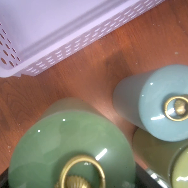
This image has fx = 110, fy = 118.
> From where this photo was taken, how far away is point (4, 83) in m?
0.167
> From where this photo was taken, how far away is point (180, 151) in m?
0.140
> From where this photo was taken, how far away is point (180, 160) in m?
0.136
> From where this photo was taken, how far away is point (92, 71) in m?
0.198
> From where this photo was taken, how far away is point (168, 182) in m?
0.144
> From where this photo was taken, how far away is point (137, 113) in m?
0.129
